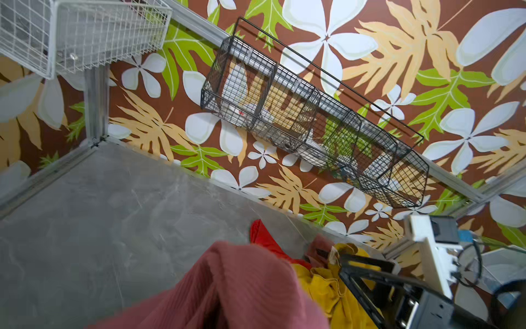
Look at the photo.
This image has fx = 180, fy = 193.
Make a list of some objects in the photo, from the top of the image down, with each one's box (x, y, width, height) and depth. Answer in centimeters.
black wire basket: [201, 35, 228, 173]; 48.9 cm
red cloth: [250, 219, 62, 51]; 54.2 cm

